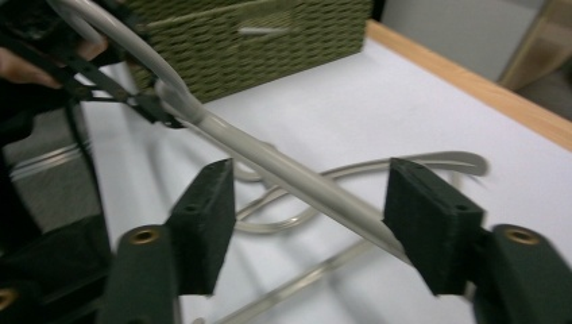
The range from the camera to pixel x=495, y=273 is 2.5 inches.
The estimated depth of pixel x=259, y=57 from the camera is 16.8 inches.
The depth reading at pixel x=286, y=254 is 10.6 inches.
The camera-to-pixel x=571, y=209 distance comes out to 11.6 inches.
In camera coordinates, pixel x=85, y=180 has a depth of 42.0 inches.
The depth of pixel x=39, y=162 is 41.8 inches.
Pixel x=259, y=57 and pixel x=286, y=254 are 11.3 inches apart.
